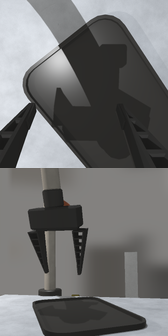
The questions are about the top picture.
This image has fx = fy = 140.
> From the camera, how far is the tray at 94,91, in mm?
255 millimeters
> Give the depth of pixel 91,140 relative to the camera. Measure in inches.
11 inches
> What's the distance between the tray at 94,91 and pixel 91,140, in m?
0.10 meters
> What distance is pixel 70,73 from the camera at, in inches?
10 inches
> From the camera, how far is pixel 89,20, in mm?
237 millimeters
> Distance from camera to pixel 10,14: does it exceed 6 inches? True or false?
True
